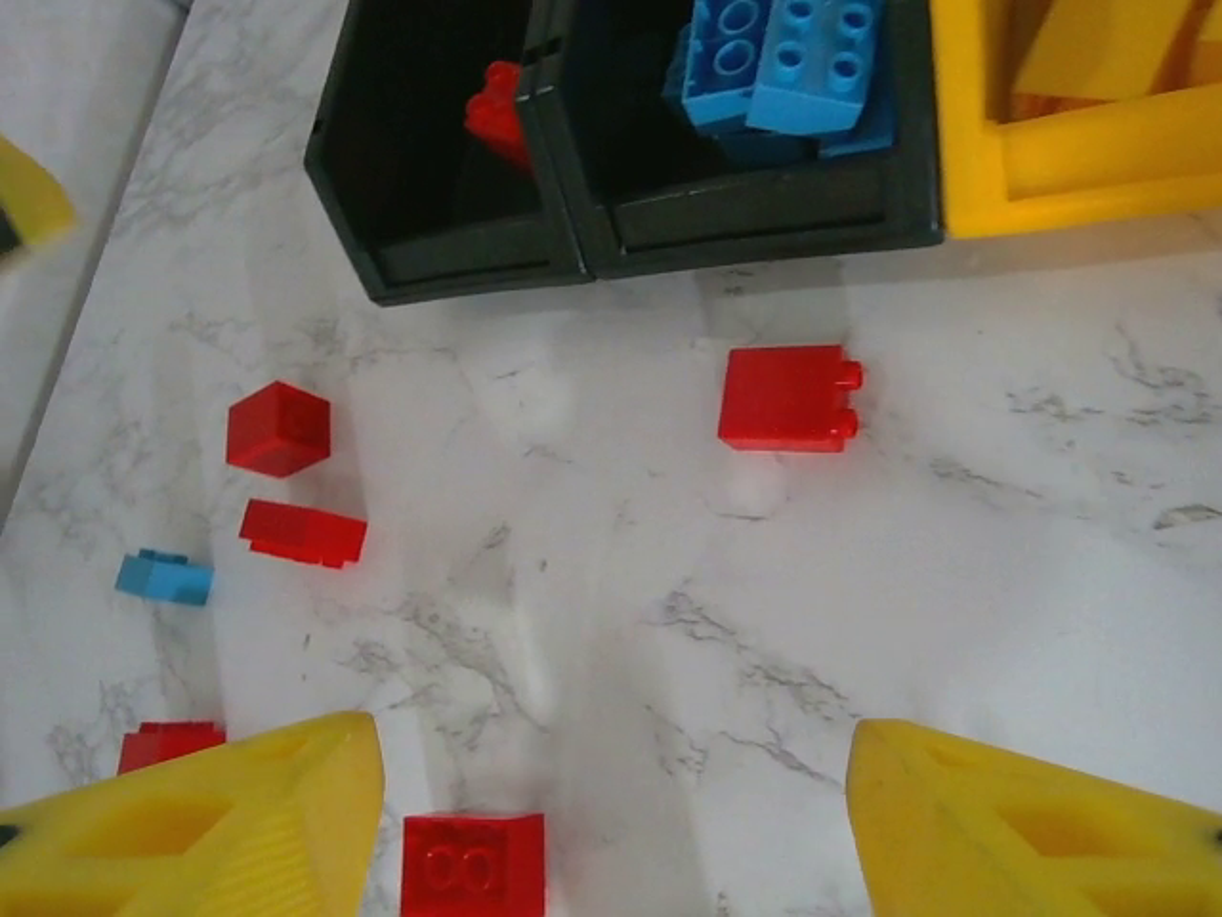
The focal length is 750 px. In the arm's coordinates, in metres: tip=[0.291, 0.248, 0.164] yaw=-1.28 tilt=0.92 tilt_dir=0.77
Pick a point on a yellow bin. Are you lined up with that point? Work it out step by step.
Yellow bin: at (1070, 182)
Going straight down, the gripper lands at: (884, 748)
Offset right in the picture ≈ 0.071 m
Offset up in the picture ≈ 0.137 m
Picture right, in the arm's axes = (cos(yaw), sin(yaw)) = (cos(-1.28), sin(-1.28)) = (0.287, -0.958)
Picture up, in the arm's axes = (-sin(yaw), cos(yaw)) = (0.958, 0.287)
Move = offset right · picture right + offset up · picture up = 0.071 · (0.287, -0.958) + 0.137 · (0.958, 0.287) = (0.152, -0.029) m
Target = tip + move = (0.291, 0.248) + (0.152, -0.029) = (0.443, 0.219) m
Length of the move = √(0.152² + (-0.029)²) = 0.155 m
Lined up (within 0.02 m)? 0.155 ≥ 0.02, so no
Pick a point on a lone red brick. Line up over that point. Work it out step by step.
Lone red brick: at (787, 398)
Going straight down, the gripper lands at: (884, 748)
Offset right in the picture ≈ -0.015 m
Offset up in the picture ≈ 0.105 m
Picture right, in the arm's axes = (cos(yaw), sin(yaw)) = (cos(-1.28), sin(-1.28)) = (0.287, -0.958)
Picture up, in the arm's axes = (-sin(yaw), cos(yaw)) = (0.958, 0.287)
Move = offset right · picture right + offset up · picture up = -0.015 · (0.287, -0.958) + 0.105 · (0.958, 0.287) = (0.096, 0.045) m
Target = tip + move = (0.291, 0.248) + (0.096, 0.045) = (0.387, 0.293) m
Length of the move = √(0.096² + 0.045²) = 0.106 m
Already lined up (within 0.02 m)? 0.106 ≥ 0.02, so no
